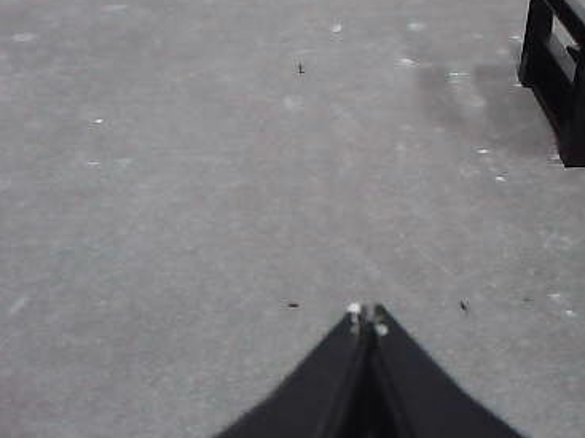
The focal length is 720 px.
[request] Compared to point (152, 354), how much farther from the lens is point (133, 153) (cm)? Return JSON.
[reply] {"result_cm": 12.9}
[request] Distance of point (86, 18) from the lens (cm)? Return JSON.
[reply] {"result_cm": 60.7}
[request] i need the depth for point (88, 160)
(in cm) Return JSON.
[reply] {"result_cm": 41.6}
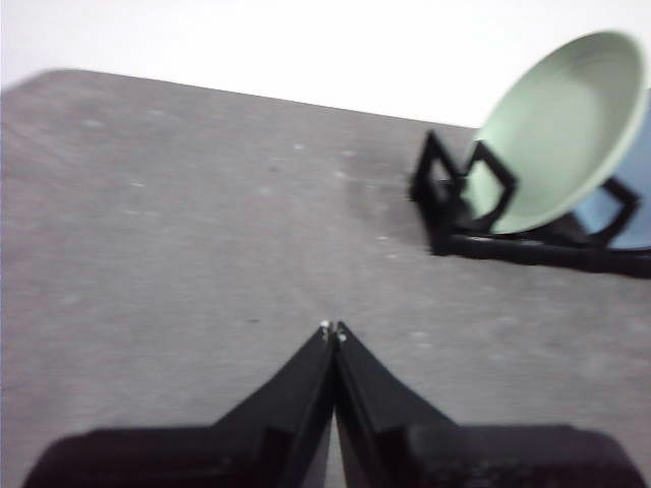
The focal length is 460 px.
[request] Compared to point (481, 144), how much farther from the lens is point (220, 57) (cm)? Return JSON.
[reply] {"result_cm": 25.1}
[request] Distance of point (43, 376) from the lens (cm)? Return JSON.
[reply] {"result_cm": 24.3}
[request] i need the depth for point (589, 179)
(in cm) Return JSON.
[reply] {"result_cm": 35.1}
